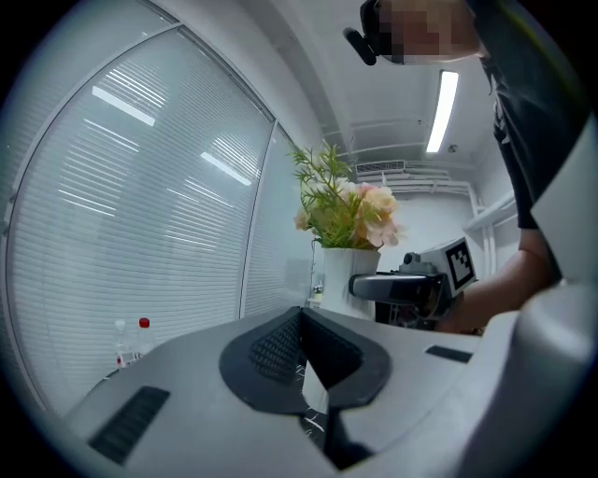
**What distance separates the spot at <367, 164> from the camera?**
2.07 metres

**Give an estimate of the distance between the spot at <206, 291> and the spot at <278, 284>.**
0.59 metres

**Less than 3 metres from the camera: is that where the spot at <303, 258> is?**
yes

